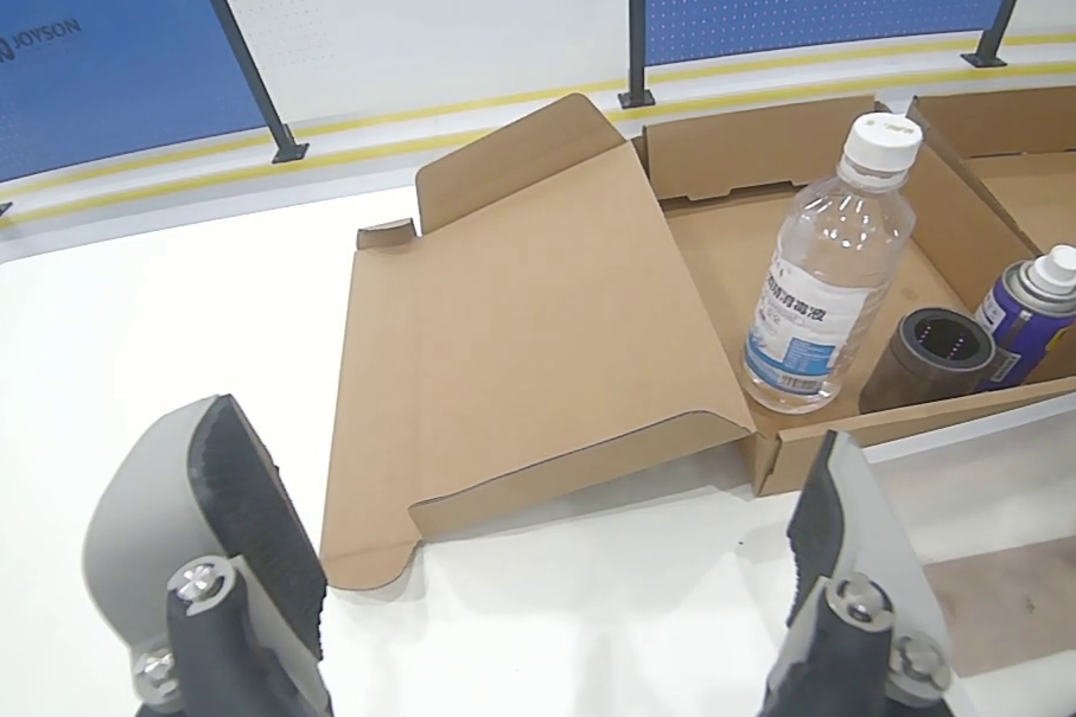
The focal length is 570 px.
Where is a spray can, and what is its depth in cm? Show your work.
Location: (1035, 302)
Opposite edges: (990, 289), (1056, 342)
Apparent size = √((1056 − 990)² + (342 − 289)²) = 85 px
Real size ≈ 4.5 cm
Distance from the camera = focal length × real size ÷ apparent size = 570 × 4.5 ÷ 85 = 30.2 cm
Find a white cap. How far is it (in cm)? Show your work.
Location: (882, 146)
Opposite edges: (847, 137), (912, 162)
Apparent size = √((912 − 847)² + (162 − 137)²) = 70 px
Real size ≈ 3.1 cm
Distance from the camera = focal length × real size ÷ apparent size = 570 × 3.1 ÷ 70 = 25.2 cm
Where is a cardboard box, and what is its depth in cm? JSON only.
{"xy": [560, 325], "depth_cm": 39.2}
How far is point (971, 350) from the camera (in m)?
0.314
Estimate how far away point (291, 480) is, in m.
0.394
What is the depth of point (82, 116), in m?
2.224
